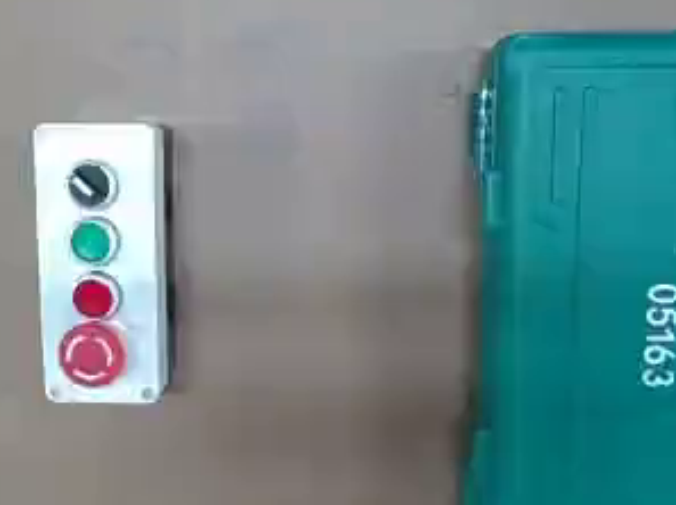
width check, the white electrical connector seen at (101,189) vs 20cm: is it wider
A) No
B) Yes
A) No

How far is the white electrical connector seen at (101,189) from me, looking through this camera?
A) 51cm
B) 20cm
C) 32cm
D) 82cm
A) 51cm

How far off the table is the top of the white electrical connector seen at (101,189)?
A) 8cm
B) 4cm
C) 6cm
A) 8cm

